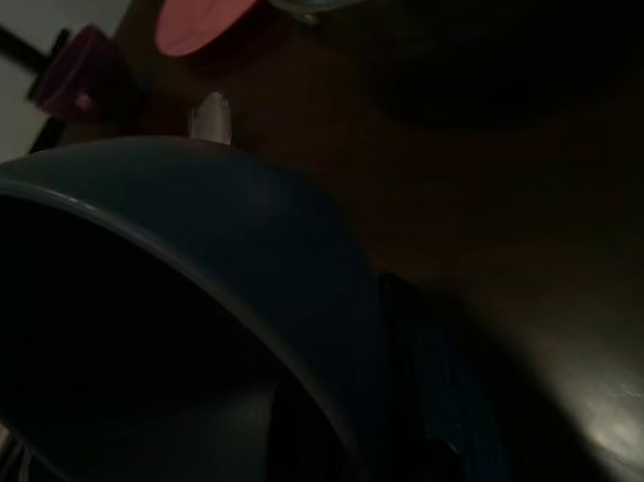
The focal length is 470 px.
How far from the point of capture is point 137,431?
131 mm

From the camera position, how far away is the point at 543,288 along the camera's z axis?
158 mm

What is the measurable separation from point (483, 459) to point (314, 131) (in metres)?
0.213

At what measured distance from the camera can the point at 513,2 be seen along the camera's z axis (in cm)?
14.3

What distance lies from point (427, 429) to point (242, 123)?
270mm

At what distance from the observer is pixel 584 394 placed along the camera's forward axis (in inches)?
5.60

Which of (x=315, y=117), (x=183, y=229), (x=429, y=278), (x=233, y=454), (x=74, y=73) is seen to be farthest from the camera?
(x=74, y=73)

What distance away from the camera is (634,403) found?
134mm

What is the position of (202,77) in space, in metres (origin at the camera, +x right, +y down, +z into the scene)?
(-0.094, -0.129, 0.369)

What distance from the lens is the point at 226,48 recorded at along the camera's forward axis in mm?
361

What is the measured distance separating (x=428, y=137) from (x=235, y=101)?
0.542ft

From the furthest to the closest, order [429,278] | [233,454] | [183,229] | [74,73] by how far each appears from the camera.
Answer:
1. [74,73]
2. [429,278]
3. [233,454]
4. [183,229]

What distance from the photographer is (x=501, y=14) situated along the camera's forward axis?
0.146 meters

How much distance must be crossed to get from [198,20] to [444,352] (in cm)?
42.4

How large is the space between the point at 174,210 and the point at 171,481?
9.9 cm

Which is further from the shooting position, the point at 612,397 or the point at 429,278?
the point at 429,278

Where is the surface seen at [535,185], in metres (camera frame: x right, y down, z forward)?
(0.075, -0.020, 0.167)

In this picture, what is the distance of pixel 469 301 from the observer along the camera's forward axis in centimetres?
17.2

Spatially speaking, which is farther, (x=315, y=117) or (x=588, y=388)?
(x=315, y=117)

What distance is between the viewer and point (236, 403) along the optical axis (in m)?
0.143

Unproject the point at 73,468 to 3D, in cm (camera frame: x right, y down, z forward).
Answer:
(-6.1, 5.6, 11.7)

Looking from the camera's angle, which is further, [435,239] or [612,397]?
[435,239]

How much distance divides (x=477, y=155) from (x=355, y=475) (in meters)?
0.149
